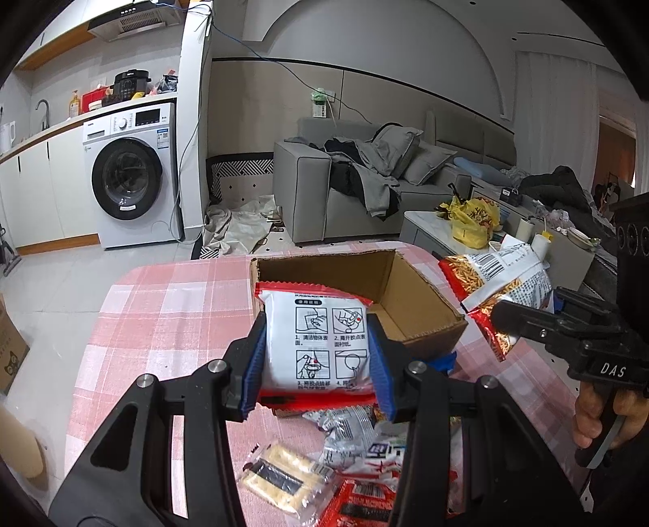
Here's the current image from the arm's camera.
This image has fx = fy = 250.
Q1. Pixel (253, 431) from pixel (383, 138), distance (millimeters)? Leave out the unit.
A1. 2363

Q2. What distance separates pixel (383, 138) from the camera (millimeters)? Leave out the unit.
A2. 2091

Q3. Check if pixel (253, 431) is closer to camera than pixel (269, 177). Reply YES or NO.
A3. YES.

